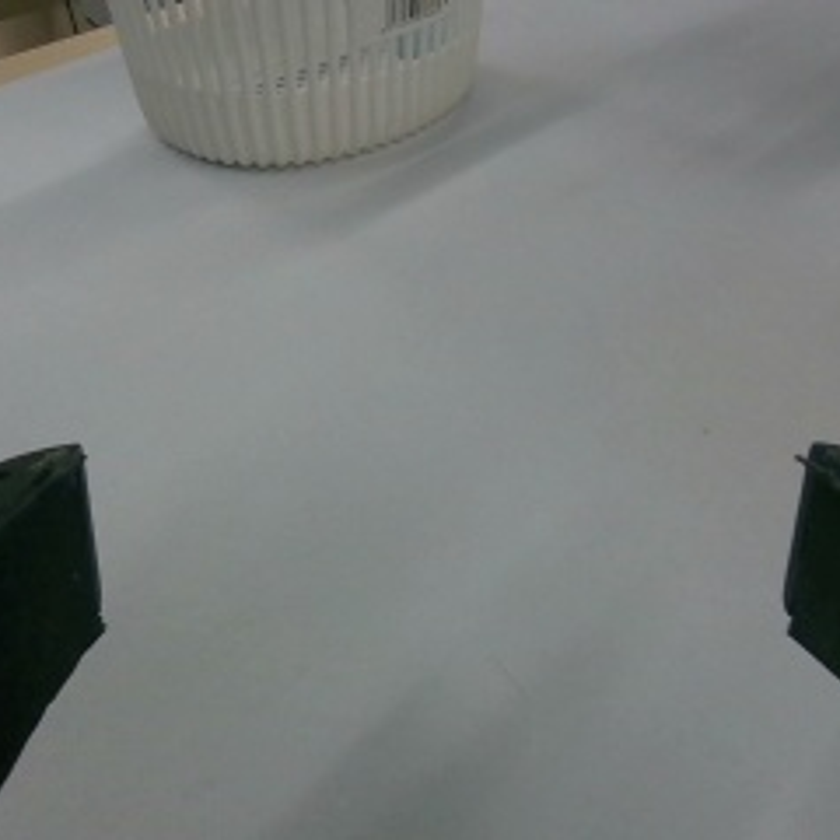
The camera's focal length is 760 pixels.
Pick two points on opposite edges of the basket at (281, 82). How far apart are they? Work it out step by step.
Real size ≈ 13.1 cm
Edges: (134, 84), (467, 84)
Size in the image = 467 - 134 = 333 px
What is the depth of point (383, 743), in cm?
14.5
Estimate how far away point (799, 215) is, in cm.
27.0
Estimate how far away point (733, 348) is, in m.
0.222
